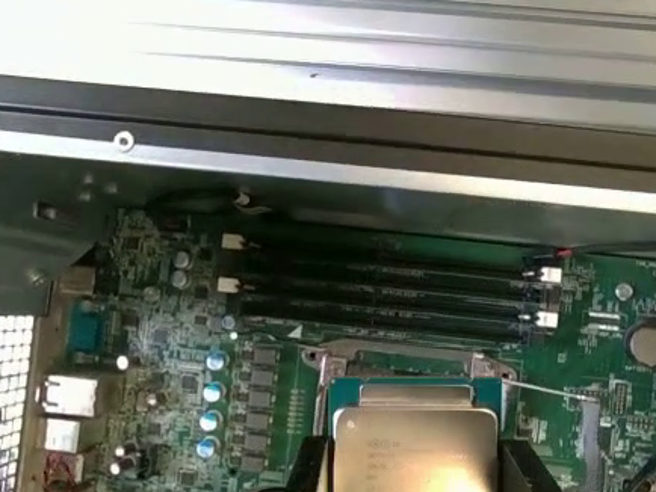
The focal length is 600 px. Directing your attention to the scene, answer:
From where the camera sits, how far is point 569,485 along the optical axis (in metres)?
0.269

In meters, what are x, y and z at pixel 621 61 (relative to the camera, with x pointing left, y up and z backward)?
(-0.157, 0.099, -0.313)

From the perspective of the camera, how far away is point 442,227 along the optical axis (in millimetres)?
267

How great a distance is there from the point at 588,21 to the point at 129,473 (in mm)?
334

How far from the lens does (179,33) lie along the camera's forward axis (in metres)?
0.340

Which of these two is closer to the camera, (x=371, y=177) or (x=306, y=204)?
(x=371, y=177)

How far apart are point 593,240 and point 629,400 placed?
0.274ft

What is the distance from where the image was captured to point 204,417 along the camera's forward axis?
284 millimetres

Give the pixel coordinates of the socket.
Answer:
[408, 370]

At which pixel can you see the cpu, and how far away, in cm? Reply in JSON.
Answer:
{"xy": [417, 480], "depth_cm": 13.7}

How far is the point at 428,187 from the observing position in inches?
5.53

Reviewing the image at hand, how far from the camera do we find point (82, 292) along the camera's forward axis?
279 millimetres

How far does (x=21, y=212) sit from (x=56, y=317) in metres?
0.090

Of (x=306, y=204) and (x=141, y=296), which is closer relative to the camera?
(x=306, y=204)

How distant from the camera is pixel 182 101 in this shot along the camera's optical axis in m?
0.147

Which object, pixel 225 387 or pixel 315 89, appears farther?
pixel 315 89

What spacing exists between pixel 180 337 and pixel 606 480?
0.219 metres

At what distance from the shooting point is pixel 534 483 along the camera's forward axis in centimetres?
11.5

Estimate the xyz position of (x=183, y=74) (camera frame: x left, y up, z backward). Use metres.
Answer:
(0.078, 0.093, -0.336)
